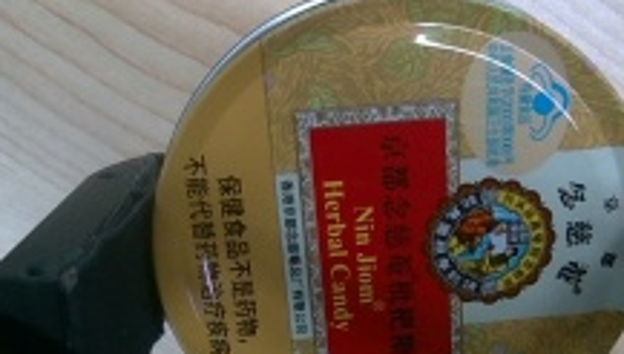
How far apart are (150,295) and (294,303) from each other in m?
0.020

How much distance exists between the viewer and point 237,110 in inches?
3.08

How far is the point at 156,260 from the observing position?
8.6 centimetres

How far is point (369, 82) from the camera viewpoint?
3.01 inches

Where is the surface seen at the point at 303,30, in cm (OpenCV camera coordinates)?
(-0.1, -1.8, 7.5)

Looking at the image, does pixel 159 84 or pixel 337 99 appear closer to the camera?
pixel 337 99

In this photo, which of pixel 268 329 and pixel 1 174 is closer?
pixel 268 329

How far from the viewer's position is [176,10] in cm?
17.5

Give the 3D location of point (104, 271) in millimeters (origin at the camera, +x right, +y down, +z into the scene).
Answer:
(-24, 11, 74)

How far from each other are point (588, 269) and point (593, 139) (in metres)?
0.018

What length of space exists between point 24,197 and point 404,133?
14.8cm

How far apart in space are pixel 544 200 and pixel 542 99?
0.53 inches

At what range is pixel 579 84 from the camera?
0.077 metres

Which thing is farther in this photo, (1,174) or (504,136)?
(1,174)

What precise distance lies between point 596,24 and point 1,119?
0.569 ft

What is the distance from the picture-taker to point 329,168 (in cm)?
7.9

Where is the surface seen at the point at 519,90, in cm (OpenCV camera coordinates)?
(2.6, -1.1, 7.6)

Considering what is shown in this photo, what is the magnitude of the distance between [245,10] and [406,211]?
0.366ft

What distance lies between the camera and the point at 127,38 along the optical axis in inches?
6.99

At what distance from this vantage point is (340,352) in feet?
0.284

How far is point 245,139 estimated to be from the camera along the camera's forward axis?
0.260 ft
